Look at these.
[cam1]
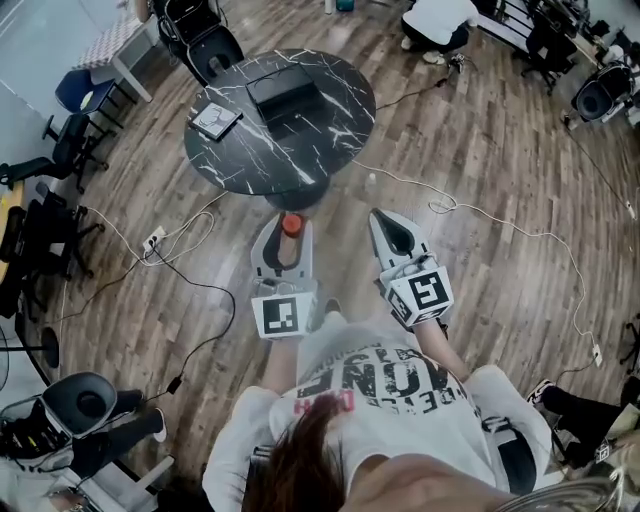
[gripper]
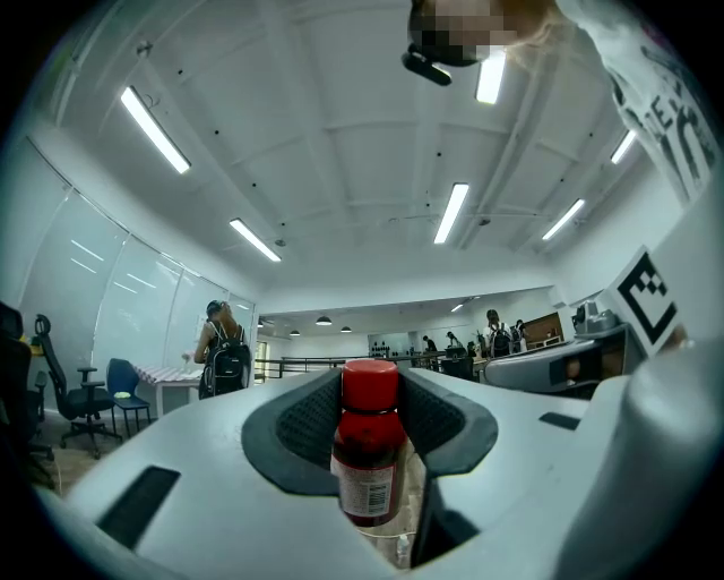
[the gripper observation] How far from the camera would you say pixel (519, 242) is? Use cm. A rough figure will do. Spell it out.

three hundred sixty centimetres

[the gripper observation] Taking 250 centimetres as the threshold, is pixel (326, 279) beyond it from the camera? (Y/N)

Y

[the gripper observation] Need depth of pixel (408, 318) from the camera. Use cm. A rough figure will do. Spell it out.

five hundred sixty-five centimetres

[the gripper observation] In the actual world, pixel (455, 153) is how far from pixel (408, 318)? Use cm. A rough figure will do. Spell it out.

four hundred seventy-six centimetres

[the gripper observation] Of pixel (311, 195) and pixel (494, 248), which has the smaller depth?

pixel (311, 195)

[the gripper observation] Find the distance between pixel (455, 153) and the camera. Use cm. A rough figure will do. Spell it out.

two hundred seven centimetres

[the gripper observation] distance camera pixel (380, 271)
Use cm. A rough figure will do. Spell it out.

four hundred two centimetres

